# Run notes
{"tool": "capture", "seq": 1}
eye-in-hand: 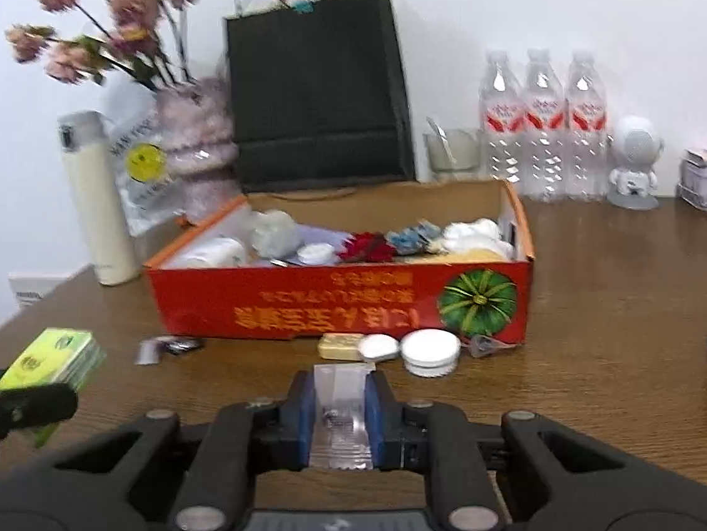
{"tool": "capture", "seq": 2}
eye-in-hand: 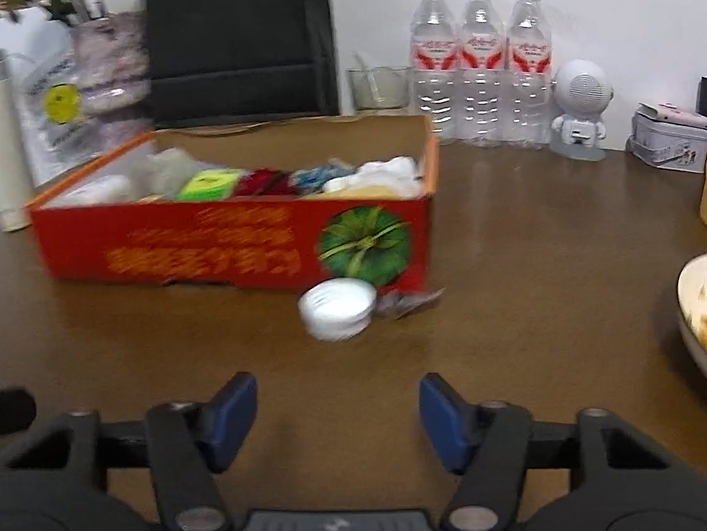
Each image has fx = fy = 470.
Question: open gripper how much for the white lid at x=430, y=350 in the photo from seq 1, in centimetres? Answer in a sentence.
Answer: The white lid at x=430, y=350 in the photo from seq 1 is roughly 4.2 centimetres across.

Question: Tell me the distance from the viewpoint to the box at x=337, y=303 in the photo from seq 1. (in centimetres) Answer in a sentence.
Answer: The camera sees the box at x=337, y=303 in the photo from seq 1 at a depth of 35.9 centimetres.

